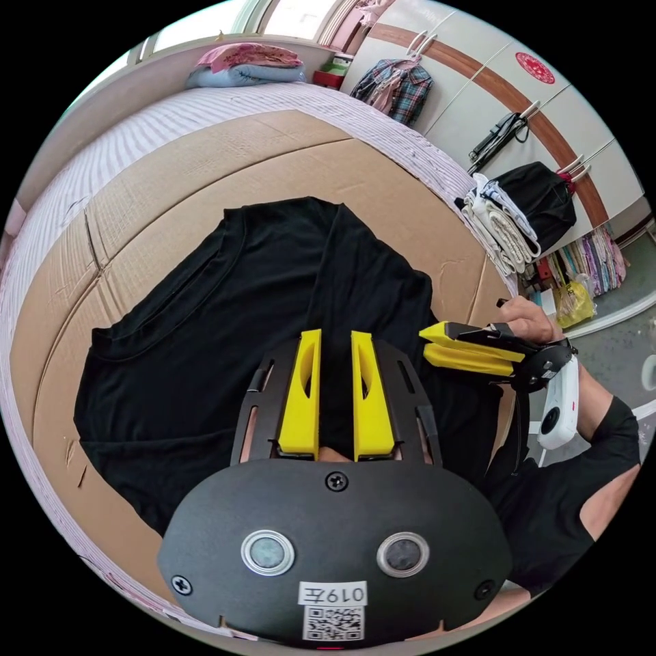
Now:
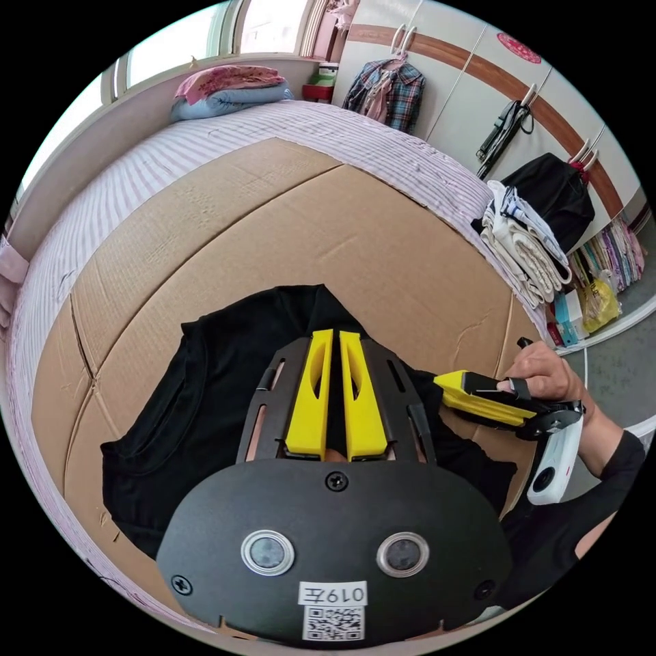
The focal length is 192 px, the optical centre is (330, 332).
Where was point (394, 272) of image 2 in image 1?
[393, 211]
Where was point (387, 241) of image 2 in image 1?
[388, 192]
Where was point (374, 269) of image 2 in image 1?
[378, 205]
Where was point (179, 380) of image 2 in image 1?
[212, 251]
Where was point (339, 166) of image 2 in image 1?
[350, 138]
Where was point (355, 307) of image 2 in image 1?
[365, 223]
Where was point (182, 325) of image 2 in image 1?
[225, 210]
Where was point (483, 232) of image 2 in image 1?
[464, 208]
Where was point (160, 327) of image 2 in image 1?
[196, 216]
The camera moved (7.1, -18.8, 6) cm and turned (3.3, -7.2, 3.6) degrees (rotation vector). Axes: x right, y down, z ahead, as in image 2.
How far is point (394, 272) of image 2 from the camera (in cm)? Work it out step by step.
In image 1: (393, 211)
Lens distortion: too large to triangulate
Depth by eye ≈ 37.8 cm
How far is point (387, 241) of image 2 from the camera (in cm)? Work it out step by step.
In image 1: (388, 192)
Lens distortion: too large to triangulate
Depth by eye ≈ 40.3 cm
